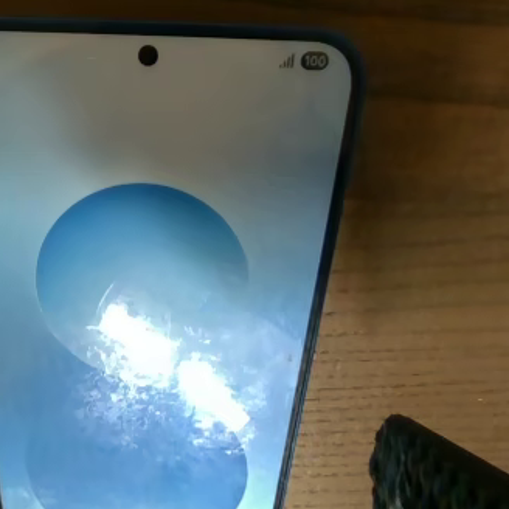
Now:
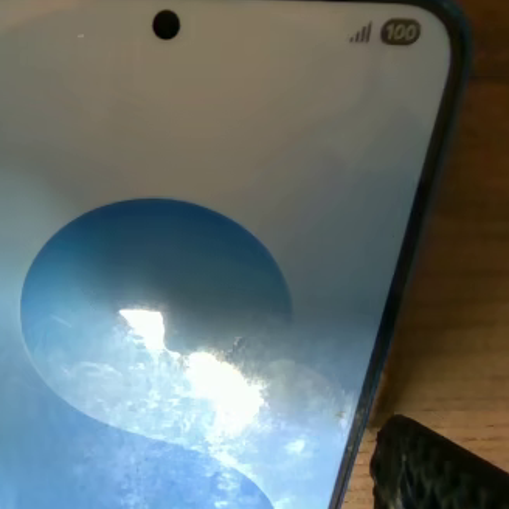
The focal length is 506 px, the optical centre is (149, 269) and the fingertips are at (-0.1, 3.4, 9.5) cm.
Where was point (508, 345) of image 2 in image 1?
[422, 304]
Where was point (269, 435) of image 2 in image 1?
[234, 378]
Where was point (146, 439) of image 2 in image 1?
[135, 384]
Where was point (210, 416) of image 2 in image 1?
[186, 362]
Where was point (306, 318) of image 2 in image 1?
[259, 276]
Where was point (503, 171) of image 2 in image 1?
[405, 164]
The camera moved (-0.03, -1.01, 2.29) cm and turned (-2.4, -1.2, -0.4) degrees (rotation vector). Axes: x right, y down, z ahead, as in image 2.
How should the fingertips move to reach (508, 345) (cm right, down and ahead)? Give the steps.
In image 1: (422, 304)
Lens distortion: small
Corrected for the turn = (422, 304) rotated by (2.4, 1.2, 0.4) degrees = (435, 285)
Parallax in x = 435 - 508 = -73 px
Pixels from centre = 435 - 149 = 286 px
Depth = (focal length * move right - pixels from centre * move ahead) / parallax = (506 * (-0.03) - 286 * 2.29) / (-73) = (-15.18 - 654.94) / (-73) = -670.12 / (-73) = 9.2 cm
Right of the camera = (x - centre x) * depth / focal length = (508 - 149) * 9.2 / 506 = 6.5 cm
Down from the camera = (y - centre y) * depth / focal length = (345 - 269) * 9.2 / 506 = 1.4 cm
From the fingertips = (right, down, depth) - fingertips = (6.5, 1.4, 9.2) - (-0.1, 3.4, 9.5) = (6.6, -2.0, -0.3) cm
Would closing now pinch that exact spot? no
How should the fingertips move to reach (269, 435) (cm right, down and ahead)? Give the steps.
In image 1: (234, 378)
Lens distortion: small
Corrected for the turn = (234, 378) rotated by (2.4, 1.2, 0.4) degrees = (244, 357)
Parallax in y = 357 - 435 = -78 px
Pixels from centre = 357 - 269 = 88 px
Depth = (focal length * move down - pixels from centre * move ahead) / parallax = (506 * (-1.01) - 88 * 2.29) / (-78) = (-511.06 - 201.52) / (-78) = -712.58 / (-78) = 9.1 cm
Right of the camera = (x - centre x) * depth / focal length = (269 - 149) * 9.1 / 506 = 2.2 cm
Down from the camera = (y - centre y) * depth / focal length = (435 - 269) * 9.1 / 506 = 3.0 cm
From the fingertips = (right, down, depth) - fingertips = (2.2, 3.0, 9.1) - (-0.1, 3.4, 9.5) = (2.3, -0.4, -0.4) cm
Would closing now pinch that exact spot? maybe
